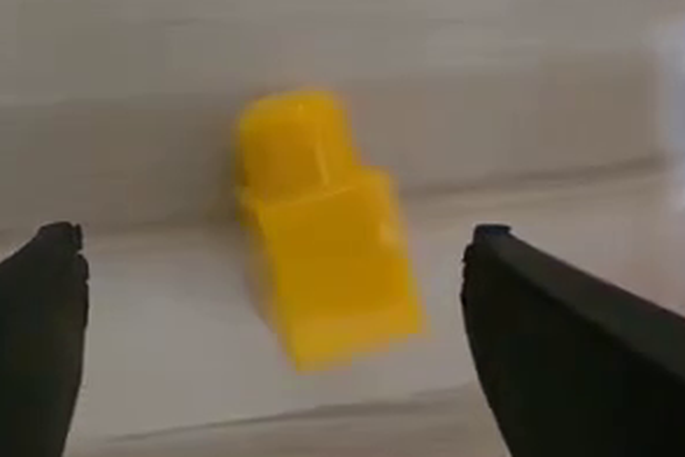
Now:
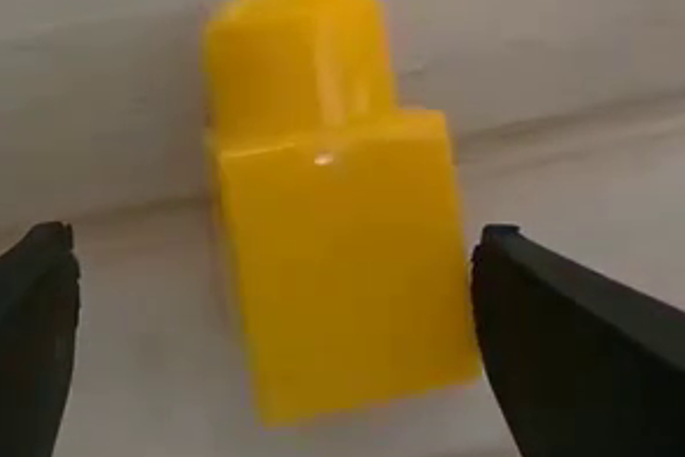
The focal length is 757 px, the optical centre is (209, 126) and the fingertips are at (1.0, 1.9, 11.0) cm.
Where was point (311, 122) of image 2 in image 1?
[313, 184]
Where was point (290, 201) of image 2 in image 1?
[303, 232]
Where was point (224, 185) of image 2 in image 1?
[260, 222]
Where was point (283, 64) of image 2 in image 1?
[294, 148]
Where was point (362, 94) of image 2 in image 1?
[339, 165]
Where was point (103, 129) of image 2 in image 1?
[163, 174]
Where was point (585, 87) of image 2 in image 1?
[478, 165]
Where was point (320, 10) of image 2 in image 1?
[314, 115]
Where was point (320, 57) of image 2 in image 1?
[316, 143]
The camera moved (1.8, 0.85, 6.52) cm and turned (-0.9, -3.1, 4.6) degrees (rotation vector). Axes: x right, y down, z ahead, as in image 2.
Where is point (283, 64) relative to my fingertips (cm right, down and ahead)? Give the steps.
In image 1: (294, 148)
Lens distortion: small
Without the rotation = (294, 148) rotated by (0.9, 3.1, -4.6) degrees = (337, 128)
Disparity in y = 128 - 64 = 64 px
Pixels from centre = 128 - 126 = 2 px
Depth = (focal length × move down - pixels from centre × move ahead) / disparity = (757 × 0.85 - 2 × 6.52) / 64 = (643.45 - 13.04) / 64 = 630.41 / 64 = 9.9 cm
Right of the camera = (x - centre x) × depth / focal length = (283 - 209) × 9.9 / 757 = 1.0 cm
Down from the camera = (y - centre y) × depth / focal length = (64 - 126) × 9.9 / 757 = -0.8 cm
From the fingertips = (right, down, depth) - fingertips = (1.0, -0.8, 9.9) - (1.0, 1.9, 11.0) = (0.0, -2.7, -1.1) cm
Between the fingers? no
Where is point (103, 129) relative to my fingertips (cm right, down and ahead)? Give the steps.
In image 1: (163, 174)
Lens distortion: small
Without the rotation = (163, 174) rotated by (0.9, 3.1, -4.6) degrees = (208, 164)
Disparity in x = 208 - 103 = 105 px
Pixels from centre = 208 - 209 = -1 px
Depth = (focal length × move right - pixels from centre × move ahead) / disparity = (757 × 1.8 - (-1) × 6.52) / 105 = (1362.6 - (-6.52)) / 105 = 1369.12 / 105 = 13.0 cm
Right of the camera = (x - centre x) × depth / focal length = (103 - 209) × 13.0 / 757 = -1.8 cm
Down from the camera = (y - centre y) × depth / focal length = (129 - 126) × 13.0 / 757 = 0.1 cm
From the fingertips = (right, down, depth) - fingertips = (-1.8, 0.1, 13.0) - (1.0, 1.9, 11.0) = (-2.8, -1.8, 2.0) cm
Between the fingers? no
